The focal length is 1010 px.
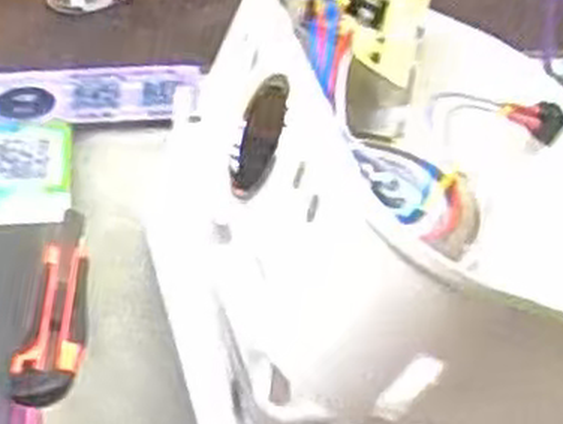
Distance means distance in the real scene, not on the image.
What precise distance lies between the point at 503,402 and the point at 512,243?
236 millimetres

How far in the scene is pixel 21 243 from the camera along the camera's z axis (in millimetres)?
712

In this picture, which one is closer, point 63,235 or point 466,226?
point 466,226

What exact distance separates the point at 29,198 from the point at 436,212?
31.0 centimetres

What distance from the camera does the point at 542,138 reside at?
71.3 centimetres

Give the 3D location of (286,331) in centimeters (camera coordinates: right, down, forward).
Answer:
(0.2, 6.0, 50.4)

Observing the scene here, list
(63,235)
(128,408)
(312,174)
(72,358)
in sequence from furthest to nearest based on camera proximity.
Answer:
(128,408) → (63,235) → (72,358) → (312,174)

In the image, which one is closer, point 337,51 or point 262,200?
point 262,200

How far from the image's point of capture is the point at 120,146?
0.836 meters

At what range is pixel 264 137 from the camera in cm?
54.7

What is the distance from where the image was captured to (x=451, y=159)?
2.314 feet

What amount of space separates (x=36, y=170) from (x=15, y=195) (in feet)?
0.144

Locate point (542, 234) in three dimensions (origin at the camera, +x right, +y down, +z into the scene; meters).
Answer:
(0.170, 0.016, 0.700)

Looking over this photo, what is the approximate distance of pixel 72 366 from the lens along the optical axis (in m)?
0.598

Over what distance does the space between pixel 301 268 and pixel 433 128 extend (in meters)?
0.236

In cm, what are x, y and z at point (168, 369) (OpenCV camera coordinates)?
(-8.9, 12.5, 79.3)

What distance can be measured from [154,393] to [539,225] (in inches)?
12.74

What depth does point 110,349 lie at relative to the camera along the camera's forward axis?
82.5cm

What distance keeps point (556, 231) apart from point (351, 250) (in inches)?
11.30

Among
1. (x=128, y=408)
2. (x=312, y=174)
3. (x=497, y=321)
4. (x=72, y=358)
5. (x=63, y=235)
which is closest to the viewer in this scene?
(x=497, y=321)

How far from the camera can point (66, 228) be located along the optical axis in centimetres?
71.1

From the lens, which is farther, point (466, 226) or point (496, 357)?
point (466, 226)

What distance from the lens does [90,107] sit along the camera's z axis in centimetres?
87.3
